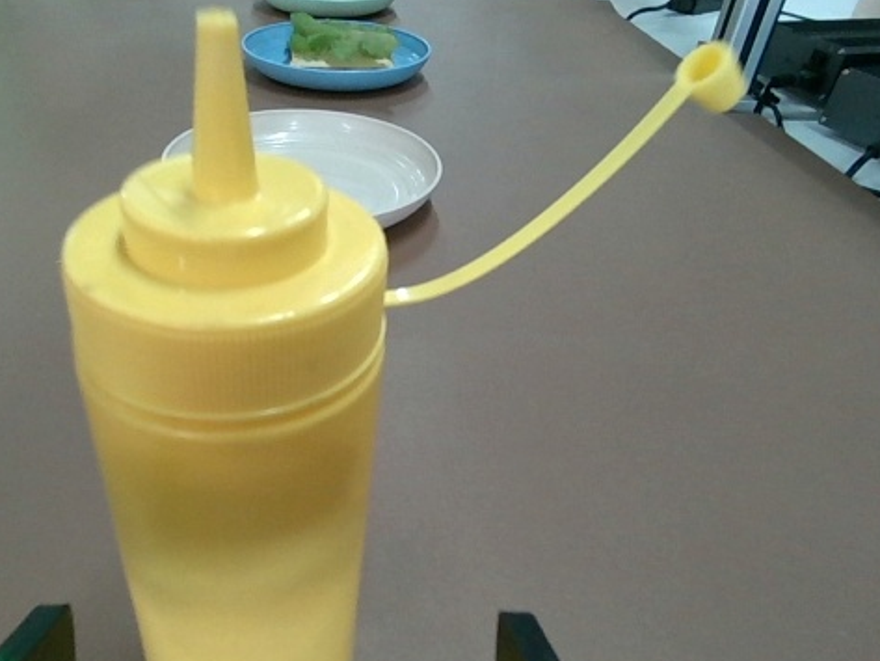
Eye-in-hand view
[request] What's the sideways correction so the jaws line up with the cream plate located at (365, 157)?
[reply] 3.5 centimeters to the right.
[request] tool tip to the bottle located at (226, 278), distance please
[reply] 8.8 centimeters.
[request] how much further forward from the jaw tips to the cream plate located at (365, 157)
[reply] 41.3 centimeters.
